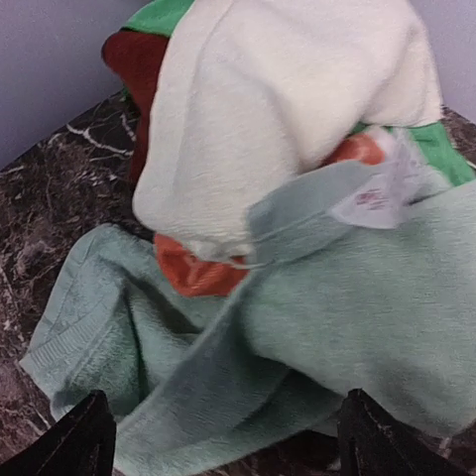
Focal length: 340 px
For the fingertips to be even with the sage-green towel at pixel (363,317), the arm must advance 1.8 in.
The horizontal offset in the image from the tool tip to the sage-green towel at pixel (363,317) is 2.3 in right.
